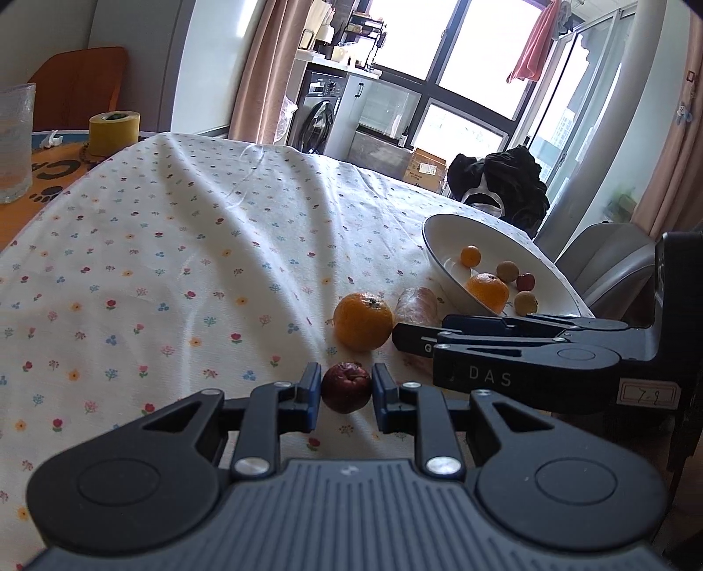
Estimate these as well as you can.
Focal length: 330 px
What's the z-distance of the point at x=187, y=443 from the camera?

6.2 centimeters

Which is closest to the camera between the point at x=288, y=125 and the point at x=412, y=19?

The point at x=288, y=125

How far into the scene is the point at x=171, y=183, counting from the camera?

30.4 centimeters

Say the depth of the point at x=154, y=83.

67.3 centimeters

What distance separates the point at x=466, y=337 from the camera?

16.0 centimeters

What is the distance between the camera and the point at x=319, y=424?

16.6 centimeters

